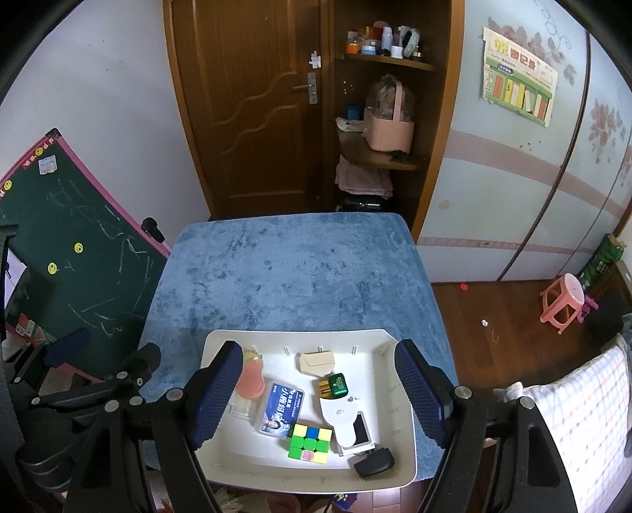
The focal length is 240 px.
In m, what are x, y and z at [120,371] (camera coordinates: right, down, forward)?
(-0.109, 0.051, 0.093)

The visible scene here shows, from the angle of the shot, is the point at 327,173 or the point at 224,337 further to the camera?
the point at 327,173

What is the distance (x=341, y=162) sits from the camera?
1.237 metres

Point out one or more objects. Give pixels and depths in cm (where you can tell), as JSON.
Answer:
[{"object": "pink stool", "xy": [561, 302]}, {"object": "blue-covered table", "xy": [292, 272], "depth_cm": 53.4}, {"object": "small green box", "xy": [335, 385], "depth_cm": 34.5}, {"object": "pink basket", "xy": [389, 130], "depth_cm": 77.4}, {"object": "white tray", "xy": [398, 446], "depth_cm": 29.3}, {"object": "checked cloth", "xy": [573, 425]}]

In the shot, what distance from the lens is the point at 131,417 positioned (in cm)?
6.4

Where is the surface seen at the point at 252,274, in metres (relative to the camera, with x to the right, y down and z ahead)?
(-0.150, -0.008, 0.531)

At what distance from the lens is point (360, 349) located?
40.6 cm

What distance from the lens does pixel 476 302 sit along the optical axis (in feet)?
4.010

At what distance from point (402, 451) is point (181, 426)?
33.9 cm

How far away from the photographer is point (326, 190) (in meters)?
1.492

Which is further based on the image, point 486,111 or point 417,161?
point 417,161

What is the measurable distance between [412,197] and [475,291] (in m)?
0.792

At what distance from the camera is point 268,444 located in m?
0.319

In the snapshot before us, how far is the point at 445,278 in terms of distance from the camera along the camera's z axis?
1275mm

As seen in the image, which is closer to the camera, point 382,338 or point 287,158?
point 382,338

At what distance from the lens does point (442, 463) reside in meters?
0.050

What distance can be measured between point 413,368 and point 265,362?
1.170ft

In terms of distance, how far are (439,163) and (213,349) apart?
0.864m
